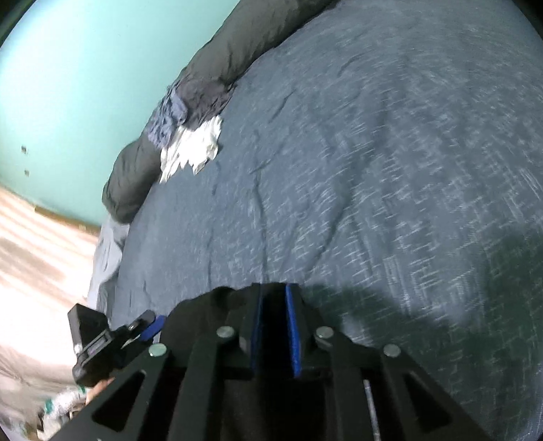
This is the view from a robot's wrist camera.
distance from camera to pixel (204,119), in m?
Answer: 0.625
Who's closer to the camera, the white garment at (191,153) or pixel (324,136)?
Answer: pixel (324,136)
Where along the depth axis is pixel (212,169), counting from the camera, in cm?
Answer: 45.7
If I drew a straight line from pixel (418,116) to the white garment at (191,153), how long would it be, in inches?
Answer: 23.4
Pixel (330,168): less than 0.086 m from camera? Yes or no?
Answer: no
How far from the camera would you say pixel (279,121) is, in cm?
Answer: 32.9
